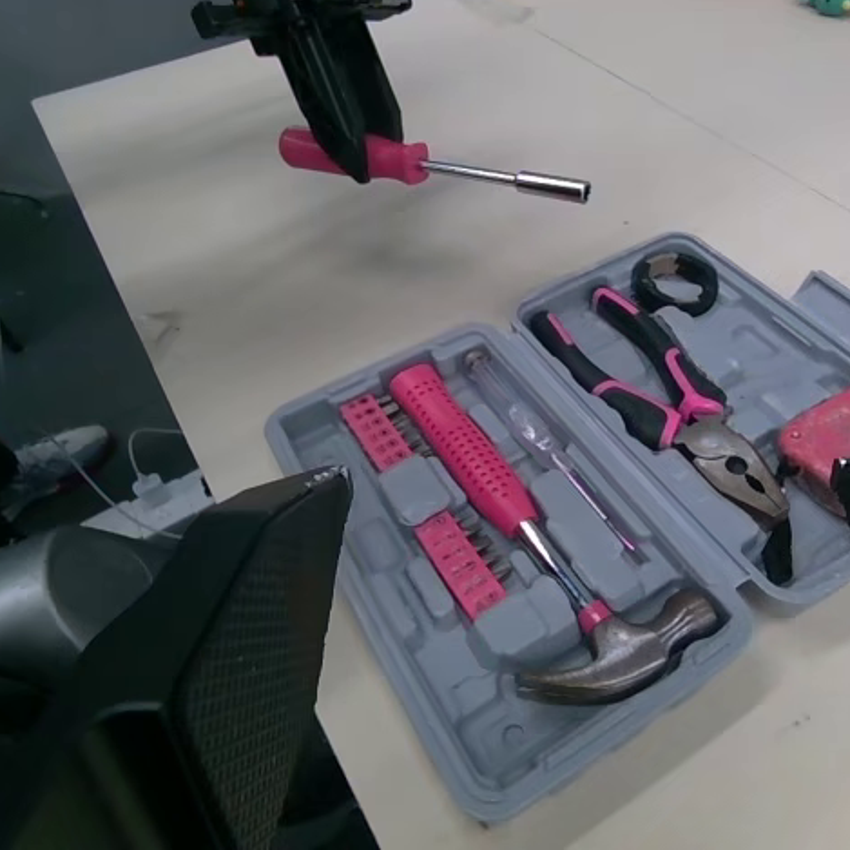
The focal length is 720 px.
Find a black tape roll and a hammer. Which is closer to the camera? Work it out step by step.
Black tape roll: at (662, 265), depth ~ 39.9 cm
Hammer: at (635, 655), depth ~ 25.2 cm
Compare the depths: 25.2 < 39.9
Answer: hammer
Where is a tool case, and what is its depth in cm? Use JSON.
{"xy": [502, 749], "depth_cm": 24.3}
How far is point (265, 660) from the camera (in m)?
0.071
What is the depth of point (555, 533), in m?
0.288
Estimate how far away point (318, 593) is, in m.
0.088
